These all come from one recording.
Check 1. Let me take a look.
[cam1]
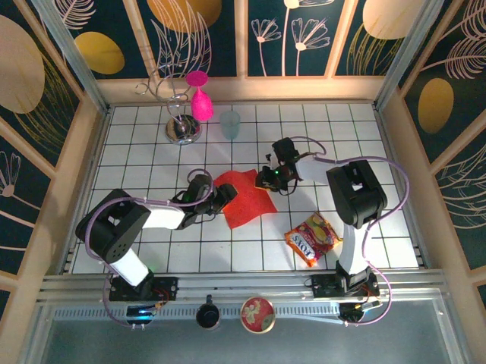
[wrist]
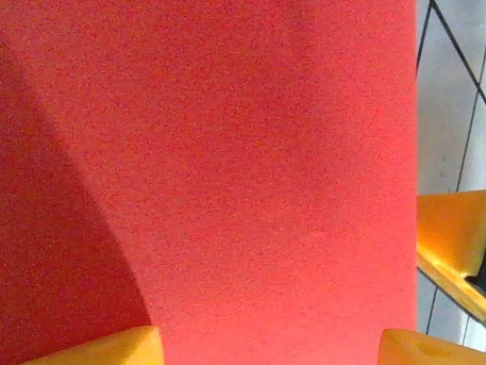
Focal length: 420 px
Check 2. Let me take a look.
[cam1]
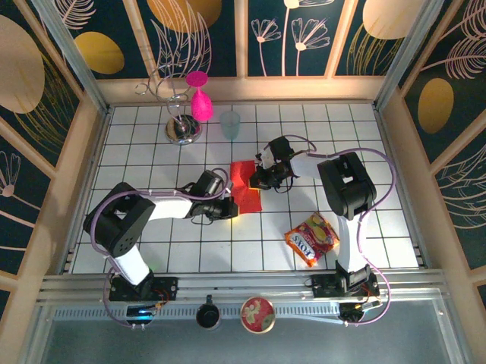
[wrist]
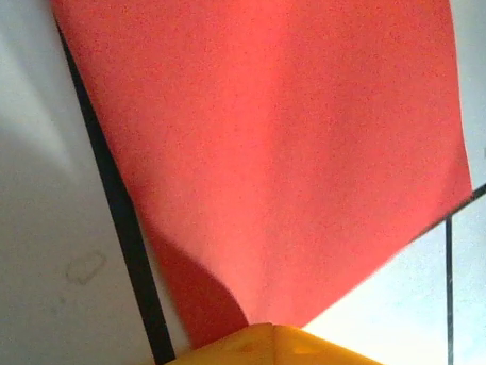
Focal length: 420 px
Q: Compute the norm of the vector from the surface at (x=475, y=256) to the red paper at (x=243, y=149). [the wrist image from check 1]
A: About 90 millimetres apart.
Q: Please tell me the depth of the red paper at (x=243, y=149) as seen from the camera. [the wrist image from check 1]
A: About 116 millimetres from the camera.
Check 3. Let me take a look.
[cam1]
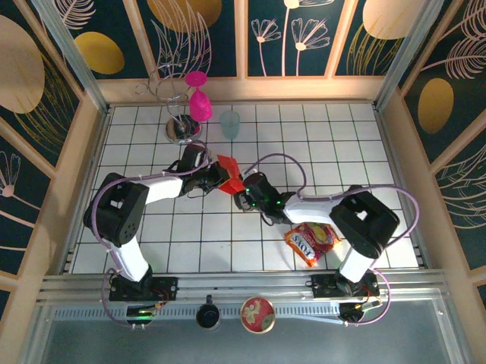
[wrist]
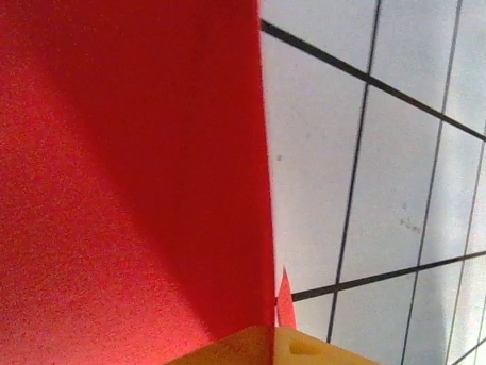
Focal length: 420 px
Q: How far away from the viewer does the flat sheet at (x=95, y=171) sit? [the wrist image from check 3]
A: Close to 109 millimetres.
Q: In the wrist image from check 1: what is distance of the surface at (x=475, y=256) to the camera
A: The surface at (x=475, y=256) sits about 140 millimetres away.
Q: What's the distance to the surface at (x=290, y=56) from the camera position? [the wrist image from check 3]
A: Around 155 millimetres.
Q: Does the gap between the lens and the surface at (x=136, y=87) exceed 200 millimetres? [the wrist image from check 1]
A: no
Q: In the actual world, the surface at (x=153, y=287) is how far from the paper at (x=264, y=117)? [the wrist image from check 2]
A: Roughly 39 millimetres.
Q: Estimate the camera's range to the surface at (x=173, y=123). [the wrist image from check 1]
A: It's 103 millimetres away.
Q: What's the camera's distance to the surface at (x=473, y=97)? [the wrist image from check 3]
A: Estimated at 305 millimetres.
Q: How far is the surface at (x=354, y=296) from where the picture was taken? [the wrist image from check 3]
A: 214 millimetres.
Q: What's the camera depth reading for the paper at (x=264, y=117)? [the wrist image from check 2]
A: It's 85 millimetres away.
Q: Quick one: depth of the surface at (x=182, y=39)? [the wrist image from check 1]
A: I'd estimate 102 millimetres.
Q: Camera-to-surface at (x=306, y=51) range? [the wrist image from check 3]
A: It's about 161 millimetres away.
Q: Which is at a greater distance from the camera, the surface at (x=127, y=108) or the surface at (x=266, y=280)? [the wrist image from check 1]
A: The surface at (x=266, y=280) is deeper.
